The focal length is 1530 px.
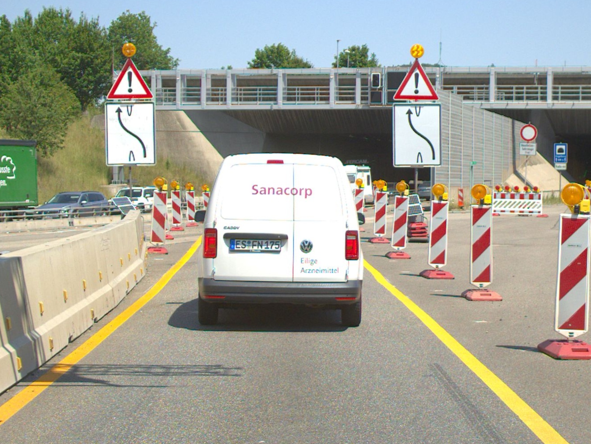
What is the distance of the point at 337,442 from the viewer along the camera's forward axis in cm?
894

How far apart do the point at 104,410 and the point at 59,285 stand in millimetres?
3425

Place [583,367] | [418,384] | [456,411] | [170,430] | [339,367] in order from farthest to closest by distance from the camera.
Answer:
1. [583,367]
2. [339,367]
3. [418,384]
4. [456,411]
5. [170,430]

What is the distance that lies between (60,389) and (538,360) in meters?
4.45

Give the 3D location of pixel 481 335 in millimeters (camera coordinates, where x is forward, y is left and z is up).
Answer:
(15585, -1888, -1144)

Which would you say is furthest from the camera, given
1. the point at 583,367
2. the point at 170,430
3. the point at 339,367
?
the point at 583,367

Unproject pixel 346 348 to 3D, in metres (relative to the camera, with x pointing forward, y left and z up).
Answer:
(14.27, -0.47, -1.16)

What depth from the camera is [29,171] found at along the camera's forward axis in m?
74.7

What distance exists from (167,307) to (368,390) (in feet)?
25.4

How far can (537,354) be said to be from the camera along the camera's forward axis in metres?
13.8

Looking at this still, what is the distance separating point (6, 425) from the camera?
9587mm

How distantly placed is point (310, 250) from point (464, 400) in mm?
4775

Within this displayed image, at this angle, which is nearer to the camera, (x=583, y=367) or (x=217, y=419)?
(x=217, y=419)

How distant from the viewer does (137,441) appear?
906 cm

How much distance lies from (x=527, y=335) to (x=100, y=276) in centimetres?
453

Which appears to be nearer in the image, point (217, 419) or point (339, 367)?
point (217, 419)

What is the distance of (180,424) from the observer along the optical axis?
31.5ft

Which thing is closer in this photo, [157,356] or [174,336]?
[157,356]

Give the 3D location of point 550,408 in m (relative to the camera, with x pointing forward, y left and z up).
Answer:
(10.47, -1.75, -1.27)

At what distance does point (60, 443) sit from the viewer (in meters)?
8.93

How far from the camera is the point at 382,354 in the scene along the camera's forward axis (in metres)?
13.7

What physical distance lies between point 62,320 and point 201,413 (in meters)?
3.64

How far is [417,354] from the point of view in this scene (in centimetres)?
1389
